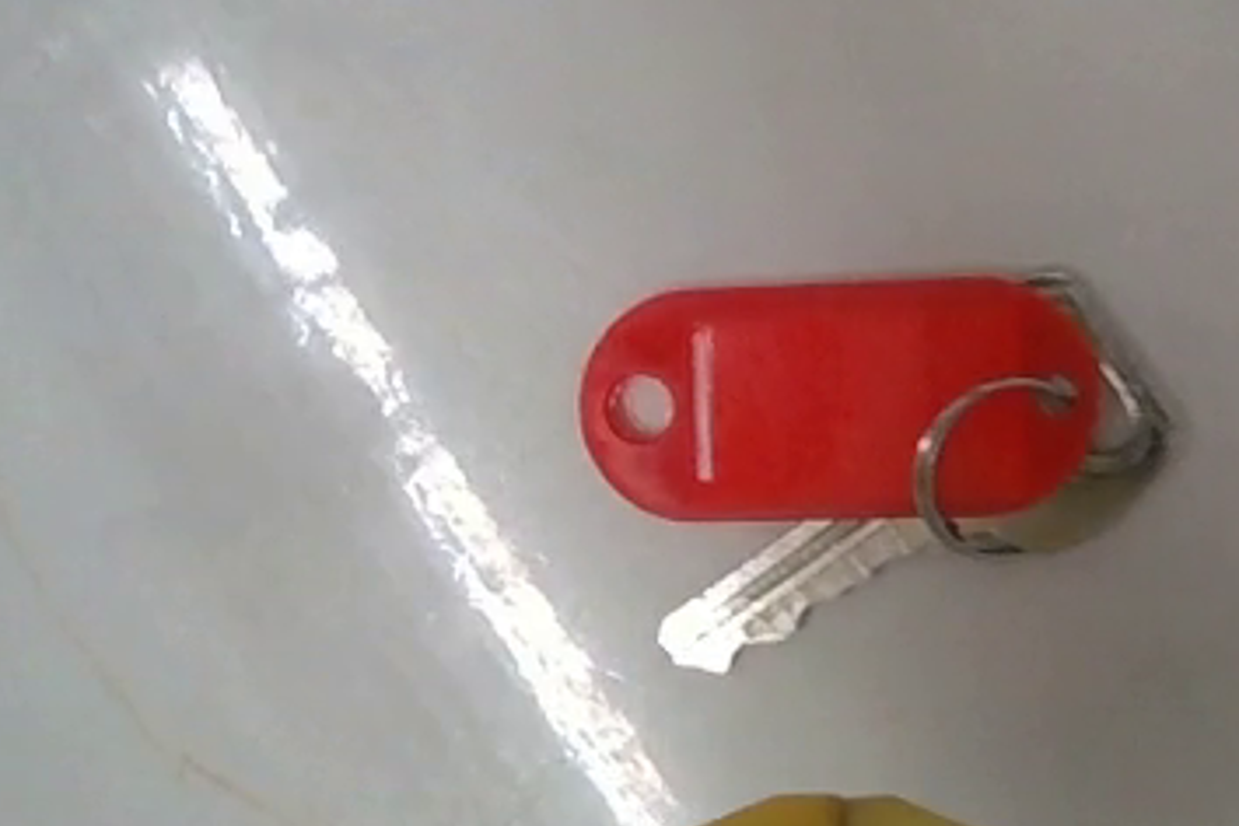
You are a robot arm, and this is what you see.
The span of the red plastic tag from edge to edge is 2.1 cm.
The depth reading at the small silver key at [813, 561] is 13.3 cm.
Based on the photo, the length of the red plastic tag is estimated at 4.8 cm.
